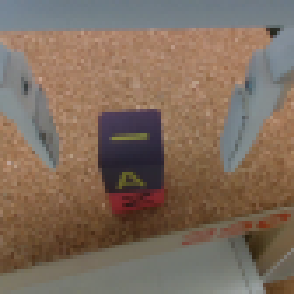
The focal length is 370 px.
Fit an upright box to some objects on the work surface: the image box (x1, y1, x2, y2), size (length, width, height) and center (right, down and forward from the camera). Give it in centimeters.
1. red cube: [108, 189, 164, 214], [3.5, 0.3, 2.9], [-0.6, 3.6, 24.1] cm

